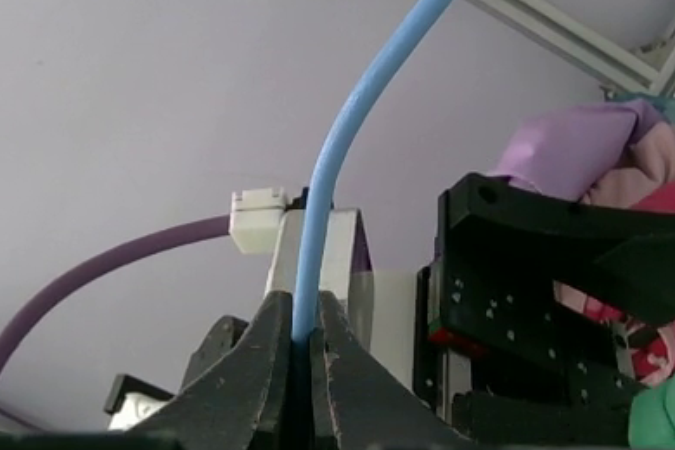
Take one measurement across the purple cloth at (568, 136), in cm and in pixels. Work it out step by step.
Actual span ≈ 6.8 cm
Edge pixels: (547, 113), (603, 174)
Span in pixels = √((603 − 547)² + (174 − 113)²) = 83 px
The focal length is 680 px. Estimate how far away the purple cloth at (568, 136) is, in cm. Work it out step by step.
Distance = focal length × actual span ÷ span in pixels = 680 × 6.8 ÷ 83 = 55.7 cm
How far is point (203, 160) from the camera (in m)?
0.770
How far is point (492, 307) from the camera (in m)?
0.219
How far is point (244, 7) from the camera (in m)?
0.722
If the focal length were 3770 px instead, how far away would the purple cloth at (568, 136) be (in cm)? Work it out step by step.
Distance = focal length × actual span ÷ span in pixels = 3770 × 6.8 ÷ 83 = 308.9 cm
